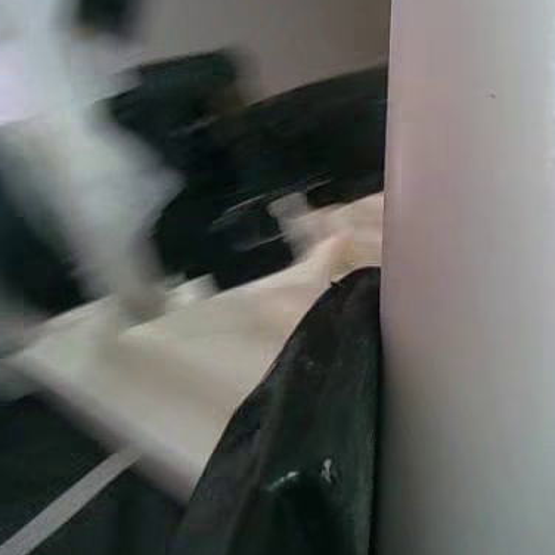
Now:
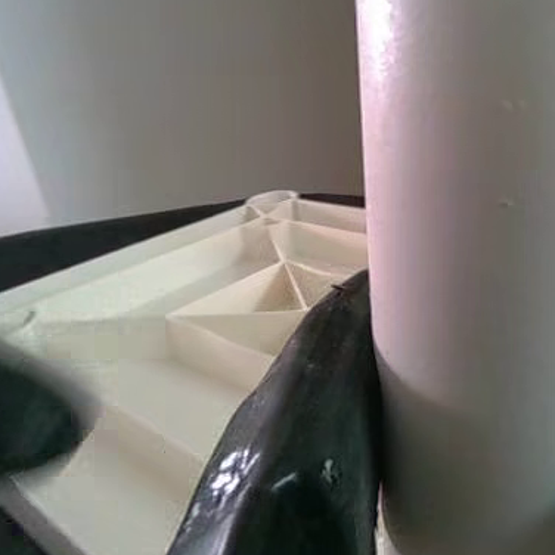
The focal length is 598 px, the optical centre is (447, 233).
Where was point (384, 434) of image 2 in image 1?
on the gripper
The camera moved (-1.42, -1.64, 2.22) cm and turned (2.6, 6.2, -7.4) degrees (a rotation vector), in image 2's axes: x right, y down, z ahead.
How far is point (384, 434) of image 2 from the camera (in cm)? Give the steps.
In image 1: it moves with the camera, so can't triangulate
Depth by eye ≈ 7.2 cm
